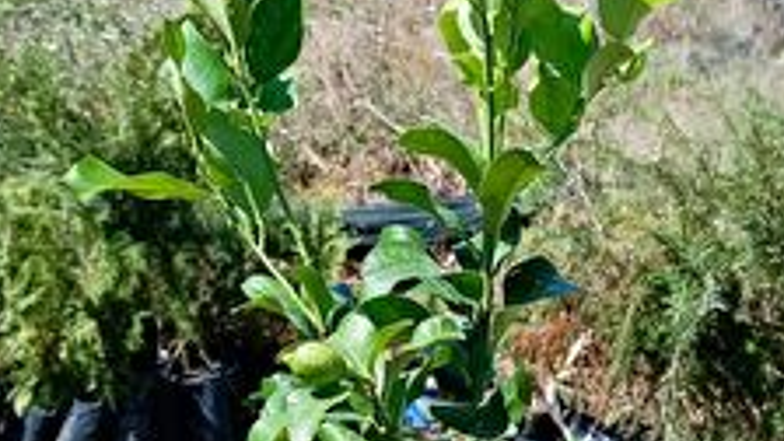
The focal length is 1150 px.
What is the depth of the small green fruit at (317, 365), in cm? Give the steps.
Edge pixels: (284, 362), (343, 363)
True span ≈ 3.7 cm
Apparent span = √((343 − 284)² + (363 − 362)²) = 59 px
Depth = focal length × true span ÷ apparent span = 1150 × 3.7 ÷ 59 = 72.1 cm
